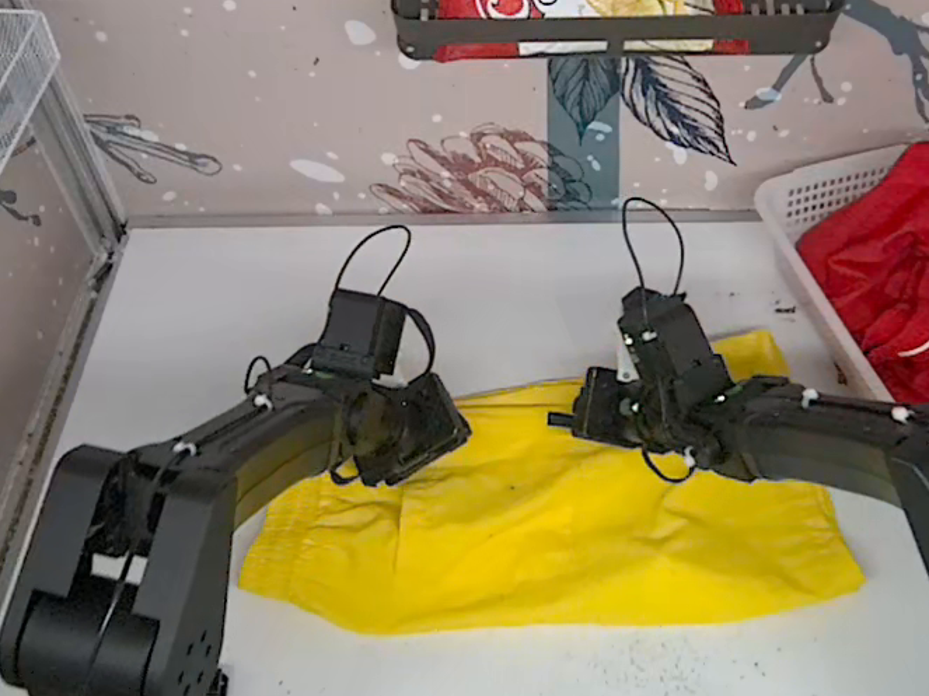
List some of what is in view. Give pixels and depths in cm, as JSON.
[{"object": "white perforated plastic basket", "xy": [797, 193], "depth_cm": 115.4}]
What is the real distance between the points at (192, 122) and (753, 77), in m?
0.652
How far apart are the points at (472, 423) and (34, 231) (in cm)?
56.6
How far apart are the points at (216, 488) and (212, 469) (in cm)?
2.1
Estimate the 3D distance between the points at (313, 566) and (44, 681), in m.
0.417
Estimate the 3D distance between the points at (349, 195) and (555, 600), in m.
0.607
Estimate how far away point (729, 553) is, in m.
0.938
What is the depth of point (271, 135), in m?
1.212
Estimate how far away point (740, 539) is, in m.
0.931
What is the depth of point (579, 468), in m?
0.967
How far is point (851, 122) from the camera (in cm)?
120.9
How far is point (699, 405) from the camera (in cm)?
82.0
